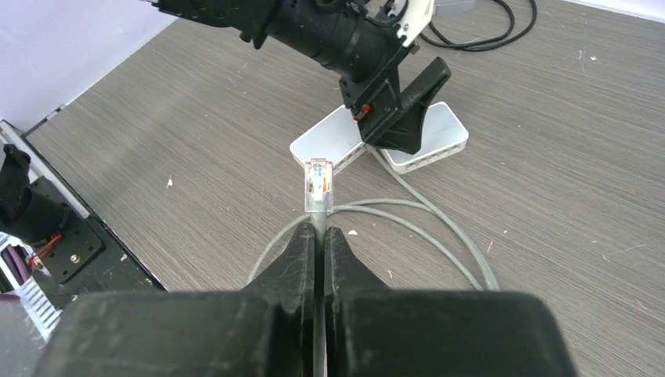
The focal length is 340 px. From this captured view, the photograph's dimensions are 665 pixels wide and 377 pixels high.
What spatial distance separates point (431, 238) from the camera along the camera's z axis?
384mm

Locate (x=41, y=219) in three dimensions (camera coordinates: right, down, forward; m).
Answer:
(-0.376, 0.035, 0.439)

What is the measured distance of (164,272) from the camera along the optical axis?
1.388 ft

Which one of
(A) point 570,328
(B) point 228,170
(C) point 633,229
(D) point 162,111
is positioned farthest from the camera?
(D) point 162,111

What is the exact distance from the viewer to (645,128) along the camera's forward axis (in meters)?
0.405

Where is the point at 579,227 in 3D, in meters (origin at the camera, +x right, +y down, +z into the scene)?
(0.273, 0.038, 0.365)

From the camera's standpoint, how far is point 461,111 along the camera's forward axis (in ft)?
1.513

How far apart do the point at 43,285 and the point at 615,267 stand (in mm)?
671

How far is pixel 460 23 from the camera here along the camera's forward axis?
21.45 inches

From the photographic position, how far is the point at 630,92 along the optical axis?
43.2 centimetres

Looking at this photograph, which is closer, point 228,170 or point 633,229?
point 633,229

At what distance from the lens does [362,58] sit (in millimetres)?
304

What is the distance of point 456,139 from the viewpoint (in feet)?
1.368

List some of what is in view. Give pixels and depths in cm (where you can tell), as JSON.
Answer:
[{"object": "clear plug", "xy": [317, 184]}, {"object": "switches", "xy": [329, 144], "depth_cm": 44.5}]

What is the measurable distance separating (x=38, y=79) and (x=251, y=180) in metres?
0.511

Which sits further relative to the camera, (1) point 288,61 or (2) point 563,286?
(1) point 288,61

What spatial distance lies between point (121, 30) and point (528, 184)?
80.4cm

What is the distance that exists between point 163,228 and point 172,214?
0.023 metres
